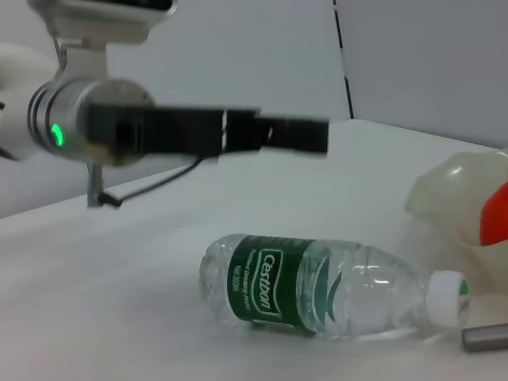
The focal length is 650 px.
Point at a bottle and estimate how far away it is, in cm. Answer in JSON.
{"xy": [329, 287], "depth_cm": 40.1}
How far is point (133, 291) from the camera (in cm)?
55.8
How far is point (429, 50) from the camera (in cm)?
81.0
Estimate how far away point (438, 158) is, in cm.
75.0
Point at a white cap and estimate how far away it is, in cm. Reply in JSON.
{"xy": [449, 290], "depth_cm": 38.1}
